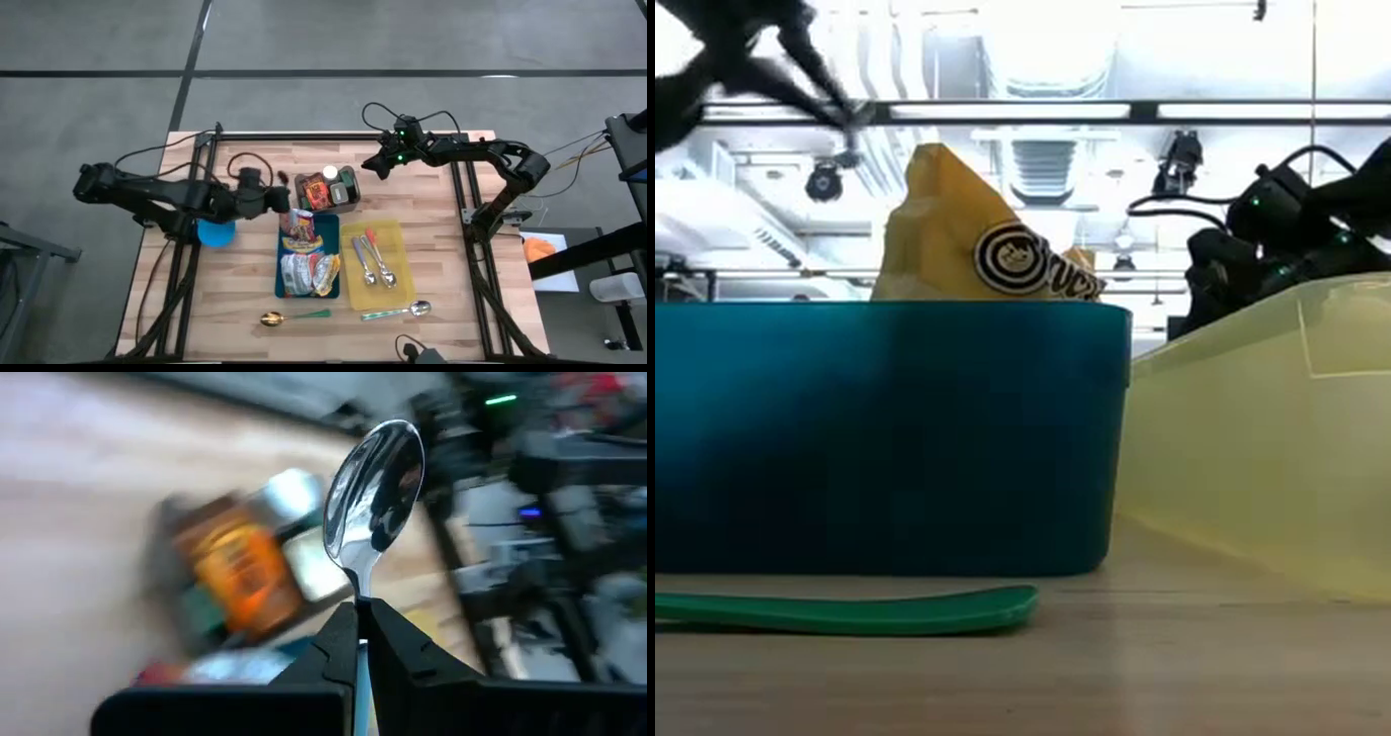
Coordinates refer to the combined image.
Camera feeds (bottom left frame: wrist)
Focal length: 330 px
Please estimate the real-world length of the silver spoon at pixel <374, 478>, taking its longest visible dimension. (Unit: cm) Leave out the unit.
5.3
